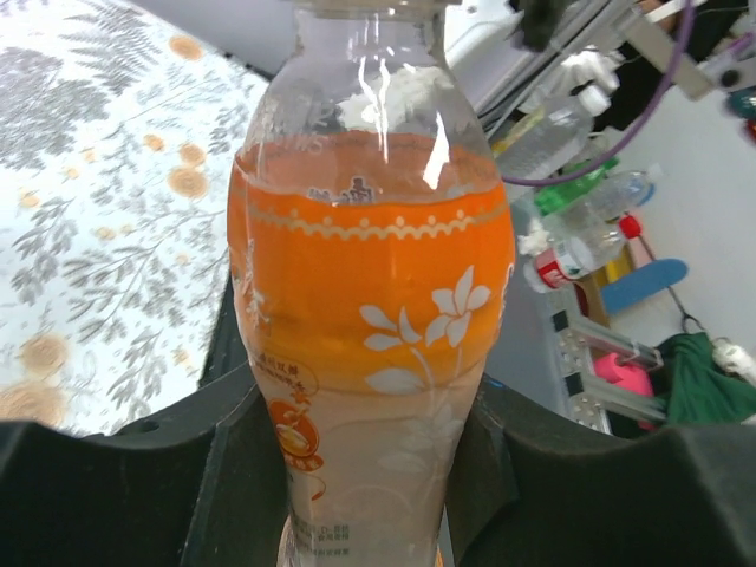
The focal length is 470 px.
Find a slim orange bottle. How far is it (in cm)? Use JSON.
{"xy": [371, 239], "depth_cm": 6.8}
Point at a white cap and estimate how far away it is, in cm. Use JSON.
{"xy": [592, 97], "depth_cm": 64.7}
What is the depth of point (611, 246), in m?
0.68
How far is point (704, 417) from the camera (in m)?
0.74
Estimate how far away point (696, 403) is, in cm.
74.2
